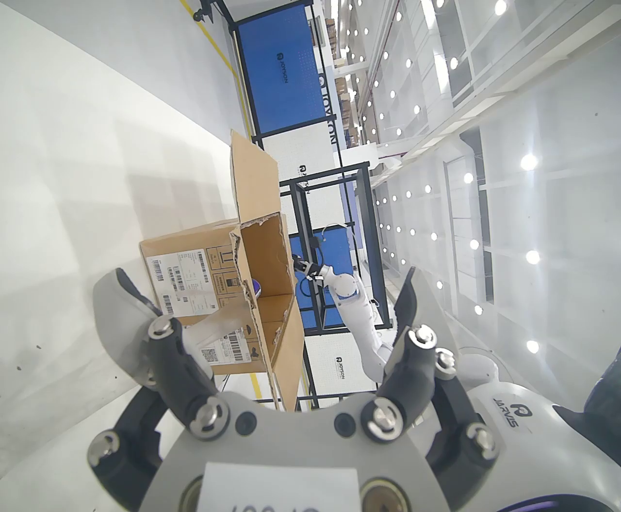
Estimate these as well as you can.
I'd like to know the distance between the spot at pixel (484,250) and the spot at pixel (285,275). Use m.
4.96 m
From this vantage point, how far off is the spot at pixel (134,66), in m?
1.23 m
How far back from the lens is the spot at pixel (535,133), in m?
2.95 m
